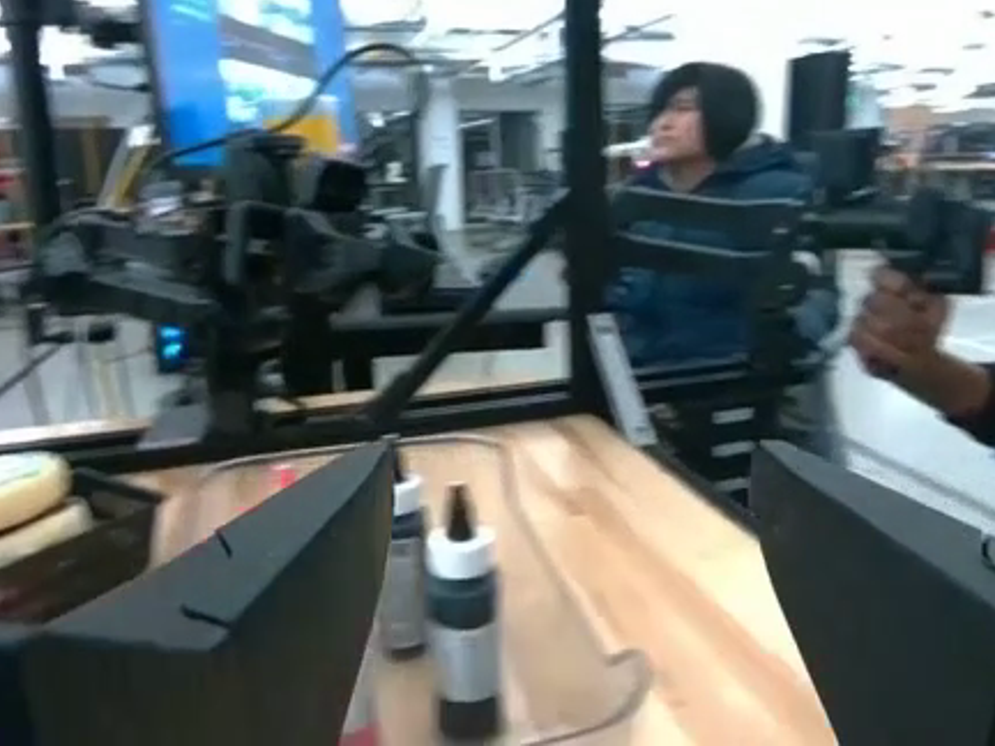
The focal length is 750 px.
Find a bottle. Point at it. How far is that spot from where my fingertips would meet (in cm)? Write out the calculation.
Where the fingertips would meet: pixel (578, 468), depth ~ 11.0 cm
Bottle: pixel (459, 542), depth ~ 33.2 cm
Forward = object depth - fingertip depth = 33.2 - 11.0 = 22.2 cm
Right of the fingertips ~ -3.2 cm
Down from the fingertips ~ 7.2 cm
Distance = sqrt(forward**2 + right**2 + down**2) = sqrt(22.2**2 + (-3.2)**2 + 7.2**2) = 23.6 cm
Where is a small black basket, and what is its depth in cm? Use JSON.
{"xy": [28, 592], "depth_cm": 43.3}
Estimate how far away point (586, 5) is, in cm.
71.5
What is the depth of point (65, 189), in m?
1.06
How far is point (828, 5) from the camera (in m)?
4.63
